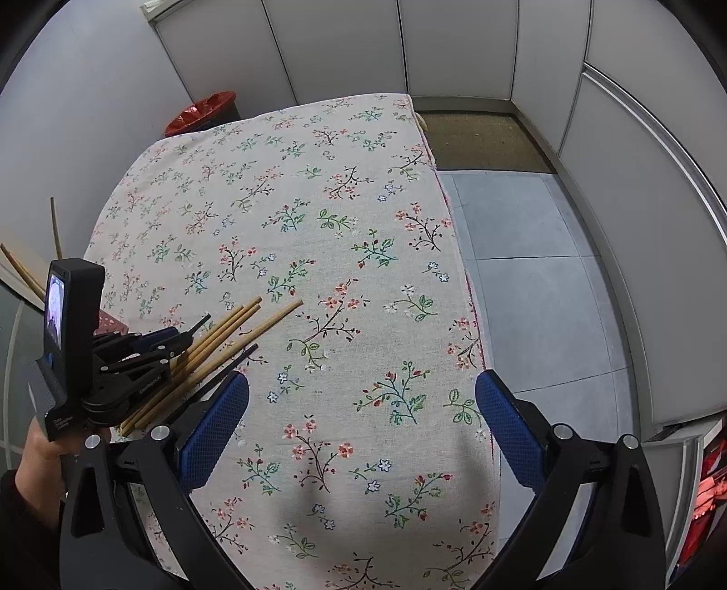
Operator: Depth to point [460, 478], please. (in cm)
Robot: 15.2
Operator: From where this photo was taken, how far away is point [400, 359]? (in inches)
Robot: 7.9
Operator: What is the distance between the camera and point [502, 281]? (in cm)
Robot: 55.2
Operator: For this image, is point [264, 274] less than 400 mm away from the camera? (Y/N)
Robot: Y
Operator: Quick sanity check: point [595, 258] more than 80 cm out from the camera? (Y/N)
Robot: N
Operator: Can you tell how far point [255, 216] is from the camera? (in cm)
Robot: 29.7
